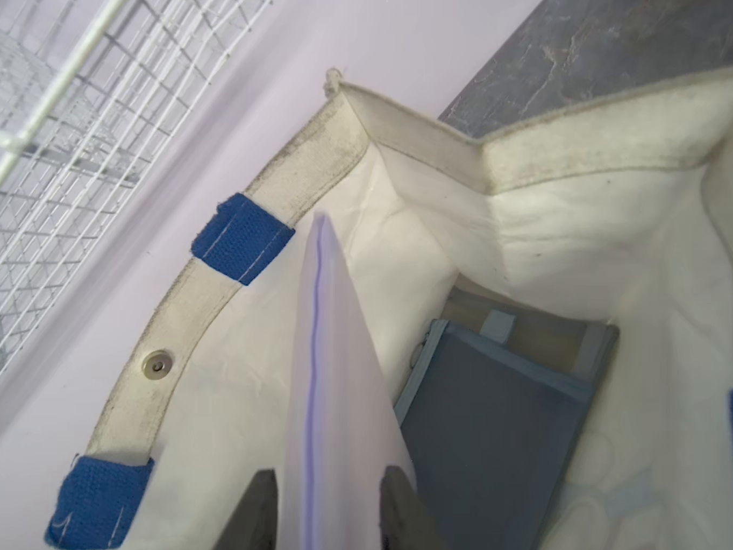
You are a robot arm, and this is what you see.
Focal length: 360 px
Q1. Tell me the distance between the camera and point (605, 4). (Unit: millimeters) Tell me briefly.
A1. Roughly 380 mm from the viewpoint.

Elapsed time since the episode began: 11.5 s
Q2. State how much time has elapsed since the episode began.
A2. 11.5 seconds have elapsed since the episode began.

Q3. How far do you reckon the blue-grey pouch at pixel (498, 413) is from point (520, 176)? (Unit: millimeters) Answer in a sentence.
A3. My estimate is 206 mm.

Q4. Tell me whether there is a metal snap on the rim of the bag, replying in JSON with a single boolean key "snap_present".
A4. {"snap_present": true}

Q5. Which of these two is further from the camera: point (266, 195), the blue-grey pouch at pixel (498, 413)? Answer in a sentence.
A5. The blue-grey pouch at pixel (498, 413) sits farther back.

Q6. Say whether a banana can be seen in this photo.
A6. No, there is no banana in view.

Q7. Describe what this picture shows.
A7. A gripper holds a pale plastic bag with a purple strip above an open cream-coloured bag that has a dark blue-grey pouch inside, with a white wire basket or rack off to the side.

